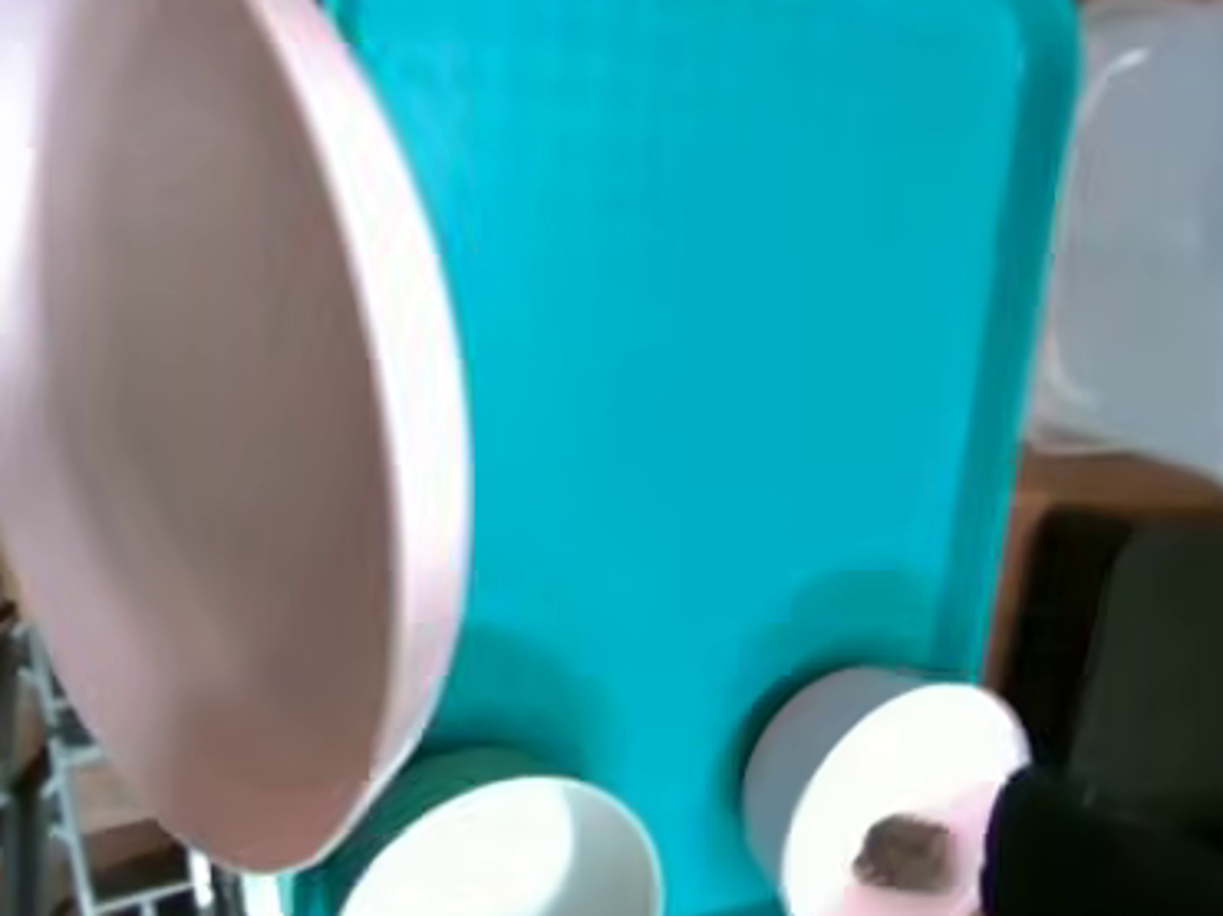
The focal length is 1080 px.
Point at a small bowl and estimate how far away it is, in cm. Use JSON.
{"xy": [492, 874], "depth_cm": 40.4}
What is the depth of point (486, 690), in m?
0.390
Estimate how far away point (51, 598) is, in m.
0.256
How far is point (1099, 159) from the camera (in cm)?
44.7
